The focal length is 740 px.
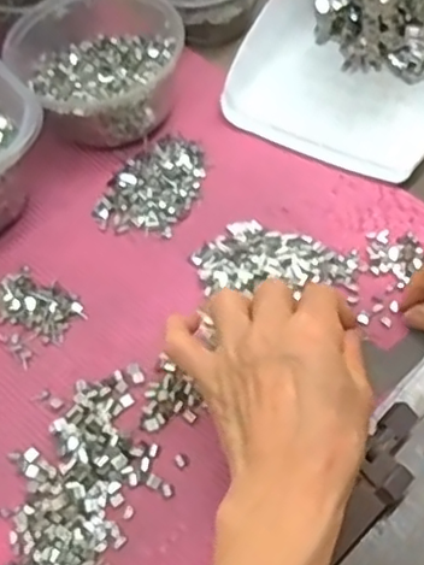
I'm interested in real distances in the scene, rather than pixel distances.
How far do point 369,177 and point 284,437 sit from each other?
21.9 centimetres

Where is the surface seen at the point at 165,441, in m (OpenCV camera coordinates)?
(-0.025, 0.085, 0.397)

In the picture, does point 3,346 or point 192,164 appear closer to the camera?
point 3,346

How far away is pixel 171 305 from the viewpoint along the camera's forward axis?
0.45m

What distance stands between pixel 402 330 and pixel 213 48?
29.0 centimetres

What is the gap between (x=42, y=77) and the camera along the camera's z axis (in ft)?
1.72

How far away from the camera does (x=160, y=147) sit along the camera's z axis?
500 millimetres

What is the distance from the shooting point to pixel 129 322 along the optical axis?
443mm

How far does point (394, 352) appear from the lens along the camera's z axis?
40.9cm

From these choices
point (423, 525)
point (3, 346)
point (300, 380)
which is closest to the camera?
point (300, 380)

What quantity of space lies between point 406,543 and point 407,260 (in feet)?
0.53

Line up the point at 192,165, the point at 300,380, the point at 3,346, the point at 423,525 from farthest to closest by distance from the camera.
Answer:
the point at 192,165 → the point at 3,346 → the point at 423,525 → the point at 300,380

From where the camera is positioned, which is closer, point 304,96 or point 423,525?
point 423,525

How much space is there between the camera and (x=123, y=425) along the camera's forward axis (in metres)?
0.40

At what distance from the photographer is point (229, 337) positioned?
36.1 cm

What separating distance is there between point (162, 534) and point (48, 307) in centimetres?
15.3

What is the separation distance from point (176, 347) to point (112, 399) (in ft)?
0.23

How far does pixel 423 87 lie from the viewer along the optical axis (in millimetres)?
512

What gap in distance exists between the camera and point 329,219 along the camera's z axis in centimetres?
46.5

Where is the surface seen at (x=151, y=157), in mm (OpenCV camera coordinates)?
(-39, -82, 495)

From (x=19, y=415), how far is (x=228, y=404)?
13.5 cm

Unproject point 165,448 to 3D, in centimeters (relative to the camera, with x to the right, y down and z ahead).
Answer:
(-2.5, 8.9, 39.5)

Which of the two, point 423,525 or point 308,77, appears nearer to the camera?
point 423,525
